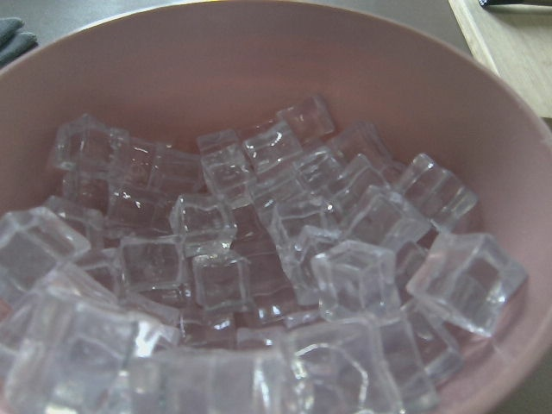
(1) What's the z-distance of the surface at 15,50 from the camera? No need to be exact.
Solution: around 35 cm
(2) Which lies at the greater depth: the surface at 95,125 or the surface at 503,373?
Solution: the surface at 95,125
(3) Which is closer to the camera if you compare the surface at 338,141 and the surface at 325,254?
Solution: the surface at 325,254
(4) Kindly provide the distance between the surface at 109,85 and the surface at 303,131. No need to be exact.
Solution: around 10 cm
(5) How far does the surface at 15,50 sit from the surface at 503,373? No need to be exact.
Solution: around 42 cm
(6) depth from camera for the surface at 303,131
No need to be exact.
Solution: around 22 cm
